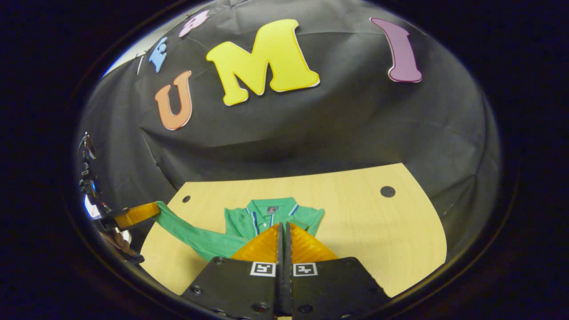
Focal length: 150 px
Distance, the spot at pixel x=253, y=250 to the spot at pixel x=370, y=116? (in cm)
47.8 centimetres.
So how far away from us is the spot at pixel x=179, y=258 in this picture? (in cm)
28.6 centimetres.
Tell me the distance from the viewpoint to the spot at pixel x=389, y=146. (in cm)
40.7 centimetres.
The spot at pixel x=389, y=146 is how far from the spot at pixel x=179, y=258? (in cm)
82.4 centimetres.
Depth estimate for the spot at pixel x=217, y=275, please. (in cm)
5.3 centimetres.
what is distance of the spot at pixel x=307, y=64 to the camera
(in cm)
28.8 centimetres.
